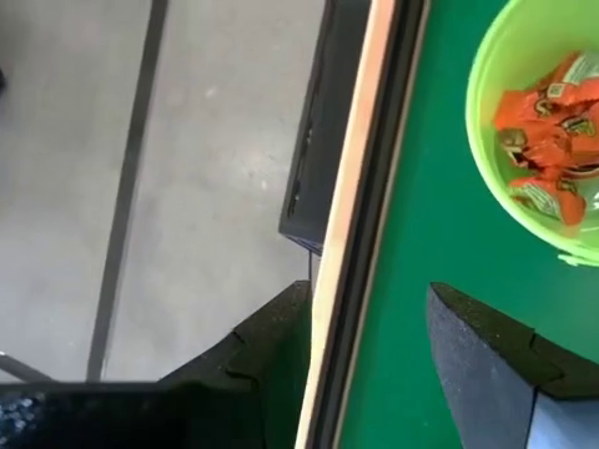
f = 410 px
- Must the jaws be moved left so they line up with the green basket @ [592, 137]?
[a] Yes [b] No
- [b] No
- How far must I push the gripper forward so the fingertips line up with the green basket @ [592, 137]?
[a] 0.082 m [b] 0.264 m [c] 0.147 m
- [c] 0.147 m
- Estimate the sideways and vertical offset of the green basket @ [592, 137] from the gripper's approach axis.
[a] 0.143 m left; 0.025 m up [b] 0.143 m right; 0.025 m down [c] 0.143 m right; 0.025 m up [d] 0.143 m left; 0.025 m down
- [c] 0.143 m right; 0.025 m up
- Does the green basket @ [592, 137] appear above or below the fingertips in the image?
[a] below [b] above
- [b] above
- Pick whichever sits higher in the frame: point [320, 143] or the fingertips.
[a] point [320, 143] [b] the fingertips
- [a] point [320, 143]
